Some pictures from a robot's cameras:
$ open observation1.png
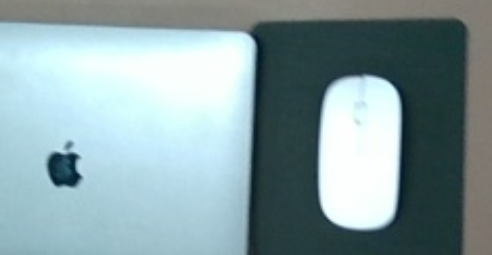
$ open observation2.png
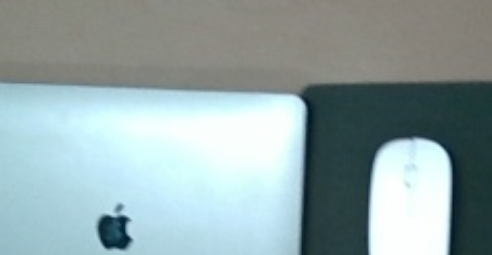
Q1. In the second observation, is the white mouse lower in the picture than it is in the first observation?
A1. yes

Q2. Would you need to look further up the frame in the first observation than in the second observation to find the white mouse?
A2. yes

